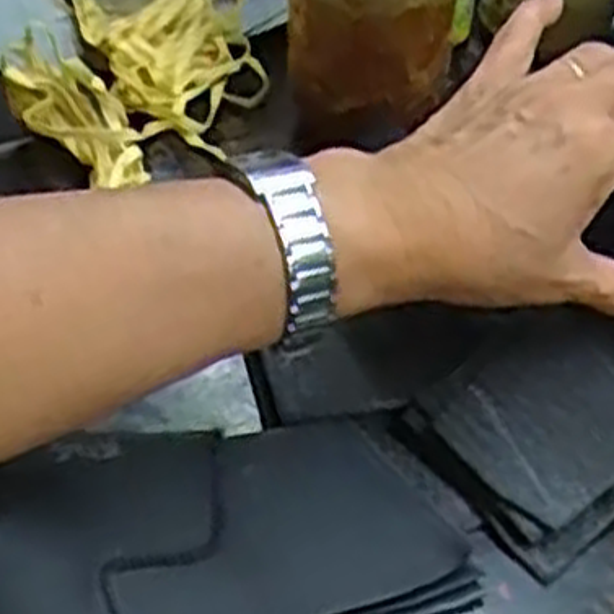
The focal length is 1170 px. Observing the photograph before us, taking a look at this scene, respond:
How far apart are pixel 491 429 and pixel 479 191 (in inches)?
3.94

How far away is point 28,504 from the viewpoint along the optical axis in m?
0.377

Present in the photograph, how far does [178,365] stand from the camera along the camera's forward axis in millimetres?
362

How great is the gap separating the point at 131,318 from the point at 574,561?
0.640 ft

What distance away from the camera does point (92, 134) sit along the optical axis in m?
0.554

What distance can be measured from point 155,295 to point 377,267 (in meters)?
0.073

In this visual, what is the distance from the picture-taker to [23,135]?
0.582m

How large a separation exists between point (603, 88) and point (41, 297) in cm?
21.0

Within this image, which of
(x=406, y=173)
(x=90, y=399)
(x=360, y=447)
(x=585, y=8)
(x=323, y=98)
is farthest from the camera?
(x=585, y=8)

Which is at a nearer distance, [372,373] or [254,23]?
[372,373]

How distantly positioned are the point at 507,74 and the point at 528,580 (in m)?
0.187

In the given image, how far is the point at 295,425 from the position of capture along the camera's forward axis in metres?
0.452

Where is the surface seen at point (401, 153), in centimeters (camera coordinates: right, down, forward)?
(3.2, -5.2, 40.1)

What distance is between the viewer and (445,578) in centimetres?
40.9

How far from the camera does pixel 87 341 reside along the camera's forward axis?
1.093 ft

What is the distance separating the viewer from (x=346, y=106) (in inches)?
21.67

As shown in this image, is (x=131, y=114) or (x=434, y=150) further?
(x=131, y=114)

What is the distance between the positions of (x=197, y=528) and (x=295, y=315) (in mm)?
85

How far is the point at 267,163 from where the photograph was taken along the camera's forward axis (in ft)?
1.231

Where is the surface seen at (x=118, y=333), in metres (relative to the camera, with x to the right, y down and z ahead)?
(-0.053, 0.008, 0.339)

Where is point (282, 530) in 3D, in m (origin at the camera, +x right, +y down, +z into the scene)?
(-0.009, 0.079, 0.409)

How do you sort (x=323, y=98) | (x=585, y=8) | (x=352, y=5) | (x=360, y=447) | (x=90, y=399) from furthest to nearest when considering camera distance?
(x=585, y=8) → (x=323, y=98) → (x=352, y=5) → (x=360, y=447) → (x=90, y=399)
